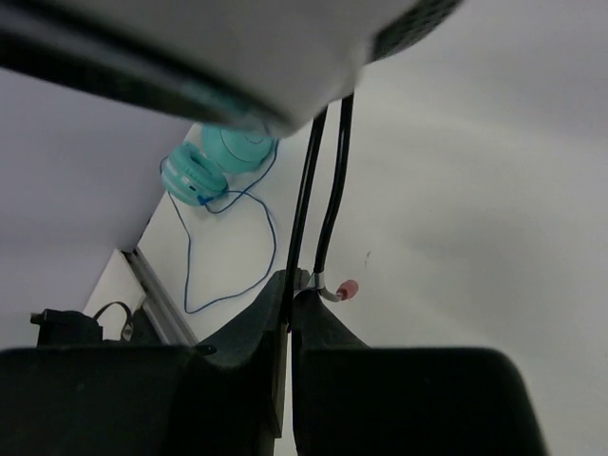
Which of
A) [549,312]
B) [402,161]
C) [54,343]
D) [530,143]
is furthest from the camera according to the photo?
[54,343]

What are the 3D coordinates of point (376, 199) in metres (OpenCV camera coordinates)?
(0.062, -0.027, 0.328)

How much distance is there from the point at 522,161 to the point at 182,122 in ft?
1.886

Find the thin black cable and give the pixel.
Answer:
(336, 191)

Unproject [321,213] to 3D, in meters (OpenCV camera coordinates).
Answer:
(0.016, -0.017, 0.368)

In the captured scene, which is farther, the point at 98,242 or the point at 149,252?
the point at 98,242

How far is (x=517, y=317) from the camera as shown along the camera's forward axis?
227 millimetres

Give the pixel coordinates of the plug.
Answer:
(347, 290)

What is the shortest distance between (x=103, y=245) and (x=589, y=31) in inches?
28.31

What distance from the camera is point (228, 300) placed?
1.385ft

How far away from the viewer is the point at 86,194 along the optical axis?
24.65 inches

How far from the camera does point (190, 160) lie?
1.524ft

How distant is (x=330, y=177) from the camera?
0.375 meters

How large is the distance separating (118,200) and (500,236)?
0.619 metres

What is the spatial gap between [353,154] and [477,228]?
0.478ft

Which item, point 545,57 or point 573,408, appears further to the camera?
point 545,57

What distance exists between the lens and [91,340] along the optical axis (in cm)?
41.5

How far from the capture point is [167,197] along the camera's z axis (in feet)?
2.028

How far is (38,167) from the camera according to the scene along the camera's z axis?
57.5cm
